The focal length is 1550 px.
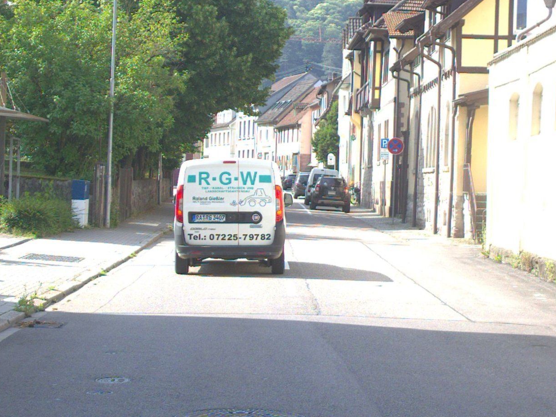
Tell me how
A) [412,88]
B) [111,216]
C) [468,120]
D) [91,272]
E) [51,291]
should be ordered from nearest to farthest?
[51,291], [91,272], [111,216], [468,120], [412,88]

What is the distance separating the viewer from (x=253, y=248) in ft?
77.7

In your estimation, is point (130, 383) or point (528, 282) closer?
point (130, 383)

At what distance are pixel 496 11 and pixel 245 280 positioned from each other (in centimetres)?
2108

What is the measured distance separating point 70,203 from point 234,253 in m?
11.9

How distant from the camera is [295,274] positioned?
24.2 meters

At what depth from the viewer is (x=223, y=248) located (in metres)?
23.7

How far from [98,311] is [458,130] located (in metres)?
28.7

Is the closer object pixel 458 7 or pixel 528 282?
pixel 528 282

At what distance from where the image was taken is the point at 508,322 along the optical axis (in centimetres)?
1769

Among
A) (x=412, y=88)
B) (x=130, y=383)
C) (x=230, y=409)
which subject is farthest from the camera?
(x=412, y=88)

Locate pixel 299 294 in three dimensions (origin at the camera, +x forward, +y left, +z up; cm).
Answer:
(2054, -29, -113)

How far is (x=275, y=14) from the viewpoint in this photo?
56140 millimetres

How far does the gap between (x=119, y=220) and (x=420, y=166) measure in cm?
1840

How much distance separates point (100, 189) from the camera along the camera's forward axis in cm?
3858

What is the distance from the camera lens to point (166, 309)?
58.3 feet

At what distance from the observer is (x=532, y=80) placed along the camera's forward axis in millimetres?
28060

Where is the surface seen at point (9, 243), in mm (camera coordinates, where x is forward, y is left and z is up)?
(29710, 5138, -668)

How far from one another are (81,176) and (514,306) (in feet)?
72.2

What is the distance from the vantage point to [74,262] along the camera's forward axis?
83.5 feet

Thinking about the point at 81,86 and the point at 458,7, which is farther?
the point at 458,7

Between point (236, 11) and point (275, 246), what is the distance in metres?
33.7

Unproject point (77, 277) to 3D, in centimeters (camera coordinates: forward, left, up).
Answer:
(2226, 288, -98)
